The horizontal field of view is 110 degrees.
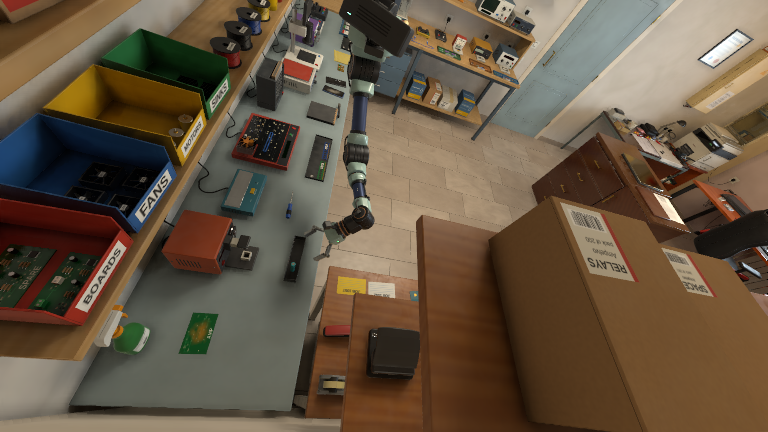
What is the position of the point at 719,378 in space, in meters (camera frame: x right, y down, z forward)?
(0.318, 0.154, 0.256)

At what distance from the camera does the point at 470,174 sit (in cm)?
329.2

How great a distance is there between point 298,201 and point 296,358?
27.08 inches

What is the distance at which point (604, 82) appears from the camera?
3.556m

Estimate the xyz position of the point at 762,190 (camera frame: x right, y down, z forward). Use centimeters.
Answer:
(529.0, -35.6, 376.8)

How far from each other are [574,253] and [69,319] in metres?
0.676

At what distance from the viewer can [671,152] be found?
390.5cm

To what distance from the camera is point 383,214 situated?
2.530 m

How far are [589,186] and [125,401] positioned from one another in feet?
11.892

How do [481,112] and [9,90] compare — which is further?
[481,112]

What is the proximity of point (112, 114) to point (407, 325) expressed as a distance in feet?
2.846

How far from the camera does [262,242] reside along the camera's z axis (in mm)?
1158

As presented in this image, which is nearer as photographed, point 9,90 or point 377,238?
point 9,90

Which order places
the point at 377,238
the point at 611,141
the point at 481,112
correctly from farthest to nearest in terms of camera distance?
1. the point at 481,112
2. the point at 611,141
3. the point at 377,238

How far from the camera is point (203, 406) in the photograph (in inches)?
32.82

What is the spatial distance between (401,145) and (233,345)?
104.20 inches

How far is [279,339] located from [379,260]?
4.331ft

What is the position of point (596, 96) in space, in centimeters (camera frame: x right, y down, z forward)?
(293.3, -164.9, 372.2)

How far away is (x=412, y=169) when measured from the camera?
9.809 ft

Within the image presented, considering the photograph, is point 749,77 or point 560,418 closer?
point 560,418

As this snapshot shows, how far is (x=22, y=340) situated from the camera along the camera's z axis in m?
0.392

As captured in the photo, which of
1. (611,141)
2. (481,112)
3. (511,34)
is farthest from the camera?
(481,112)

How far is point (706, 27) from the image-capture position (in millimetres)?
3004
